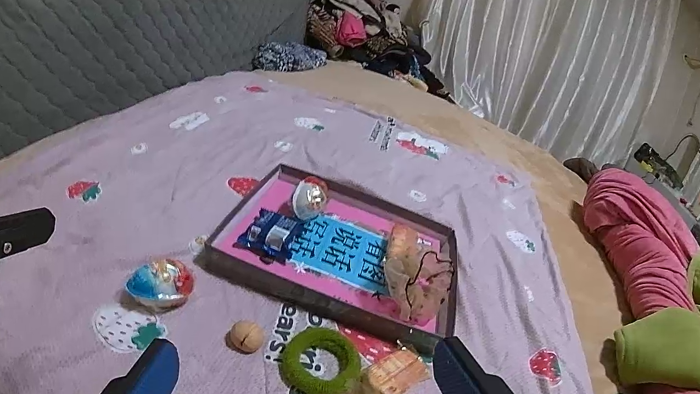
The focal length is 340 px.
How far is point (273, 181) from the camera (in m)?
0.54
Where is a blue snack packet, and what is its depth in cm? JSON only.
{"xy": [270, 236], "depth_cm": 41.6}
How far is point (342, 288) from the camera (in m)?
0.41
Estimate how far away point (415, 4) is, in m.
2.03
